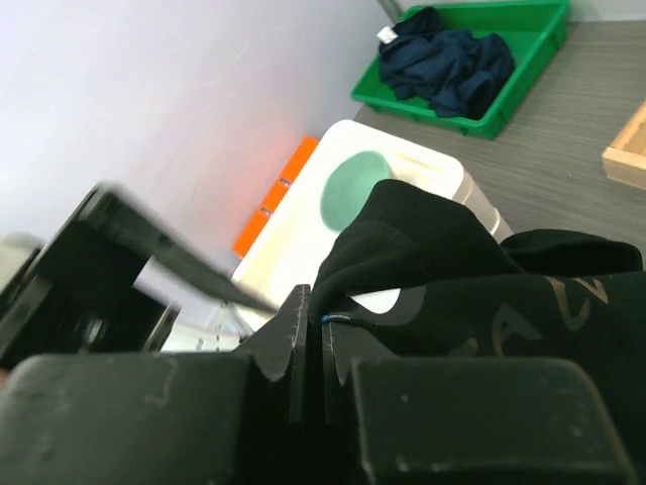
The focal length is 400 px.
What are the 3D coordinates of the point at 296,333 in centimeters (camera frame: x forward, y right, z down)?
(9.2, -0.7, 2.1)

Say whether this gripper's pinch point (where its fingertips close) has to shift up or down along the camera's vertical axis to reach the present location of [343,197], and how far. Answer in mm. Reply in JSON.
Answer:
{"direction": "up", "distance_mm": 66}

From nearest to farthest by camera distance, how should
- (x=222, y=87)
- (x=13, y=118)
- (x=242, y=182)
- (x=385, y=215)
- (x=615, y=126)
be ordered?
1. (x=385, y=215)
2. (x=615, y=126)
3. (x=13, y=118)
4. (x=222, y=87)
5. (x=242, y=182)

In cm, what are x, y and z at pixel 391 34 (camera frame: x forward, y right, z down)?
(80.8, 13.7, -42.6)

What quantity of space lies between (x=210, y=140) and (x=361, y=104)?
384mm

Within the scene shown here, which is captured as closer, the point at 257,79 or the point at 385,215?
the point at 385,215

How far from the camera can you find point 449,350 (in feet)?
0.379

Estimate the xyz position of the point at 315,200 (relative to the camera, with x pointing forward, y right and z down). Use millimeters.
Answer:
(503, -12, -53)

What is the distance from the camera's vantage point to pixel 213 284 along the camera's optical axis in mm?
230

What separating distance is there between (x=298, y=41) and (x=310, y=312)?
848mm

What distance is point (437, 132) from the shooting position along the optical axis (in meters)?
0.759

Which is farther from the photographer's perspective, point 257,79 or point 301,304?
point 257,79

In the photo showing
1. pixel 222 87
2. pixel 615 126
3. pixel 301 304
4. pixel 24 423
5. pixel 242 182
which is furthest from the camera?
pixel 242 182

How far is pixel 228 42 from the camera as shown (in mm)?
757

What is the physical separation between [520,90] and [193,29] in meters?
0.584

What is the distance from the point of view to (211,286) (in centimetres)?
23.0

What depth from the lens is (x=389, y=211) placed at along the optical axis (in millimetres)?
141

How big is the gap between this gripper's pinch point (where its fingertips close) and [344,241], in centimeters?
2.2

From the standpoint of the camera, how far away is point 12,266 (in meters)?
0.204

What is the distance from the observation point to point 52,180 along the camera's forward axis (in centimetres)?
69.0

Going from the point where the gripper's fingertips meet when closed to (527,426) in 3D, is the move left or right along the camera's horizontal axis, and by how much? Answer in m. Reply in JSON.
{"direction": "right", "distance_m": 0.019}

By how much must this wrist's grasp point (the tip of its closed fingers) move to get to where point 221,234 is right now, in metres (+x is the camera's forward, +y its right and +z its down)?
(0.758, -0.234, -0.034)

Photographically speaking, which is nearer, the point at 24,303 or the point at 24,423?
the point at 24,423

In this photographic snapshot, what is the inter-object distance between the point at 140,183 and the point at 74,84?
0.198m

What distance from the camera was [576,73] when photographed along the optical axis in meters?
0.621

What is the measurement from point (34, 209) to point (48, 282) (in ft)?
2.014

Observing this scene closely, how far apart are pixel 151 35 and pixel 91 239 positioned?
0.615 meters
